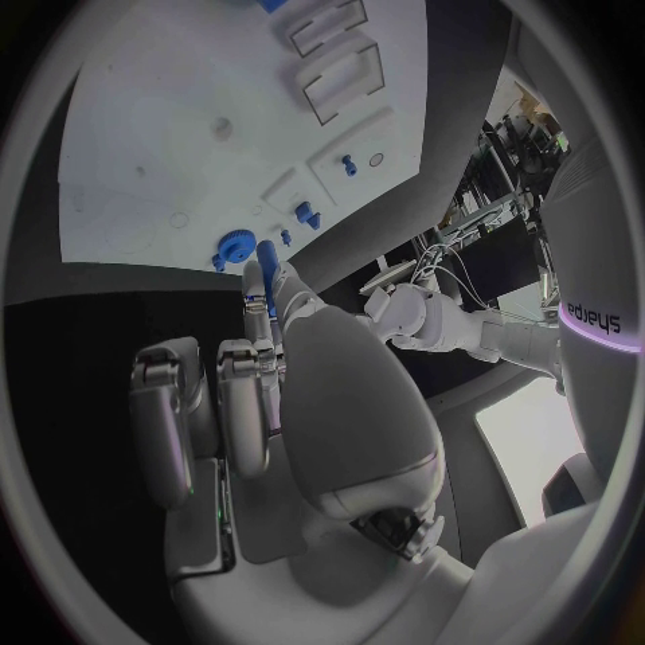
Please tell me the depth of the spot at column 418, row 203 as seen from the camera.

The spot at column 418, row 203 sits about 38.7 cm away.

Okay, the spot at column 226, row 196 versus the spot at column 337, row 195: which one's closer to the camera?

The spot at column 226, row 196 sits closer.

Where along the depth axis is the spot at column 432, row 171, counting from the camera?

I'd estimate 27.4 cm.

